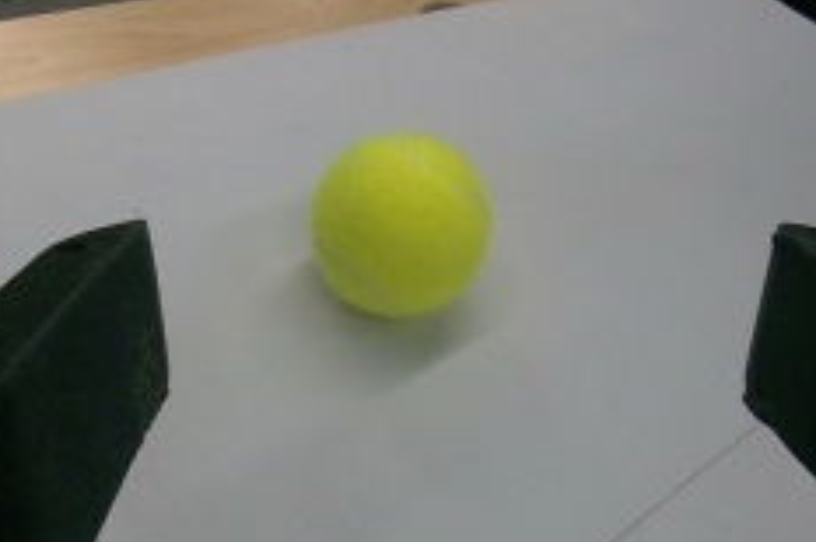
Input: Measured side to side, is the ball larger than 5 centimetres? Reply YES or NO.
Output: YES.
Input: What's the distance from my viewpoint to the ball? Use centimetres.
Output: 24.9
